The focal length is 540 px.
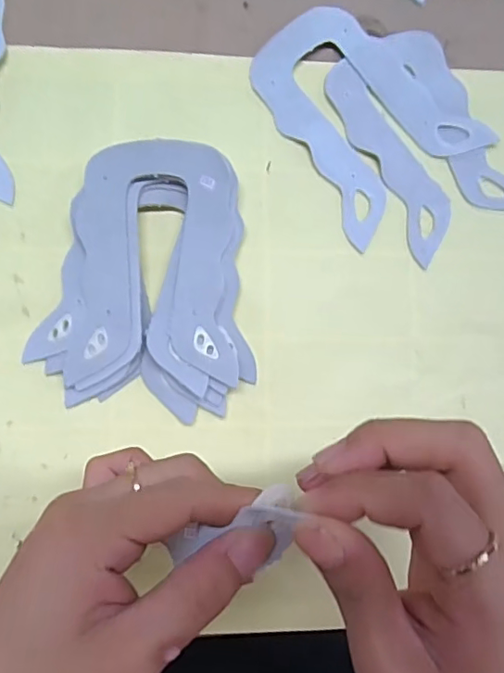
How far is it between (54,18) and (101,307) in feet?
0.54

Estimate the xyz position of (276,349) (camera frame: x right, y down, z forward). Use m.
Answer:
(0.014, 0.007, 0.299)

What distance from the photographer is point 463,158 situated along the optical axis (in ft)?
1.04

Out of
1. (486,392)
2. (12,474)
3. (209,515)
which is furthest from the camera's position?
(486,392)

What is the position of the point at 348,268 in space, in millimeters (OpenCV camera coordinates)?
(55, -38, 305)

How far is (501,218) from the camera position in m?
0.32

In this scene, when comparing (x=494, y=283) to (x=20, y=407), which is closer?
(x=20, y=407)

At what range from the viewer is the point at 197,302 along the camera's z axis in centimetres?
27.9

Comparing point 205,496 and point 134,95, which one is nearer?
point 205,496

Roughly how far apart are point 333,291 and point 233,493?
0.498 ft

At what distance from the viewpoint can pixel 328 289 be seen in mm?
303

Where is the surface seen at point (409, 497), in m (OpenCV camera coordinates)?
(0.045, 0.046, 0.153)

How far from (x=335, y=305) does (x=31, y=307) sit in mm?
166

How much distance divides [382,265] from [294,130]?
0.303ft

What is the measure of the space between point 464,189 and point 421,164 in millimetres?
30

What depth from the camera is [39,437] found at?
28.4 centimetres

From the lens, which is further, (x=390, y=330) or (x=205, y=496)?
(x=390, y=330)

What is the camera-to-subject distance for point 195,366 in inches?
10.96

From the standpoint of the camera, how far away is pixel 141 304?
0.922 ft

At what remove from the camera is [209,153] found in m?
0.28

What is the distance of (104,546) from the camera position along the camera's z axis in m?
0.16

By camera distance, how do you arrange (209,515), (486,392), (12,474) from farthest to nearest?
(486,392) > (12,474) > (209,515)

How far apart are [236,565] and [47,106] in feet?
0.85
